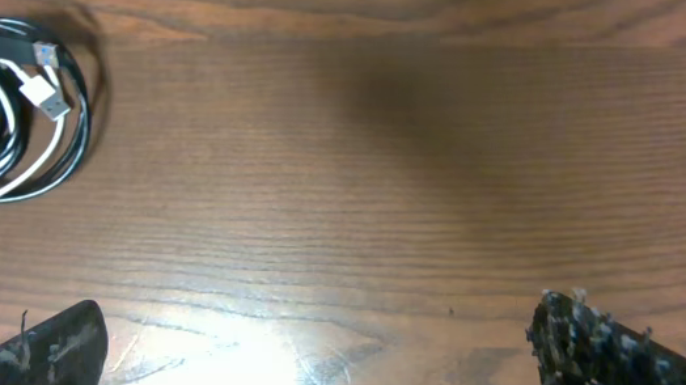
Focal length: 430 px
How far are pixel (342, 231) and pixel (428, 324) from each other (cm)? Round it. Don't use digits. Seven centimetres
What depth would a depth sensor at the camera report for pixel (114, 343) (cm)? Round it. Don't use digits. Twenty-four centimetres
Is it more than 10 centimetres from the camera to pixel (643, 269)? Yes
